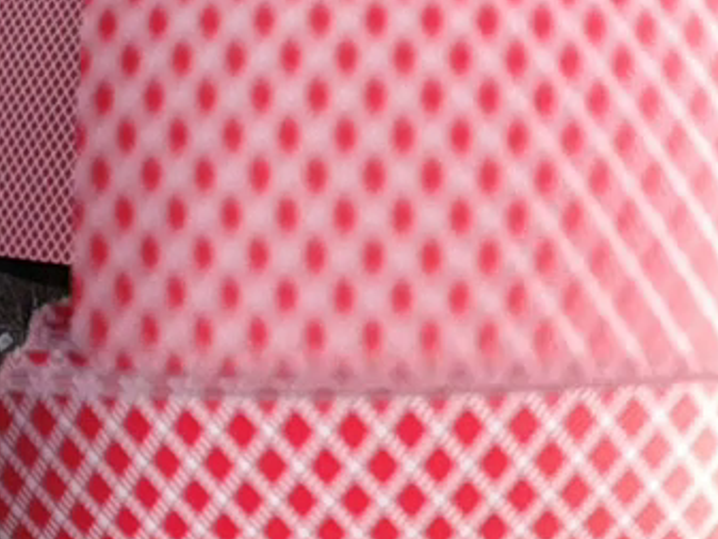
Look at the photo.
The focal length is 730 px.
In this image, the depth of the surface at (371, 207) is roughly 49 millimetres.
Measured in 3D, the distance from the surface at (557, 314) to the surface at (542, 471) is 11 millimetres.
In camera coordinates, the surface at (354, 491) has a depth of 48 millimetres.
The surface at (150, 497) is at a depth of 50 millimetres.
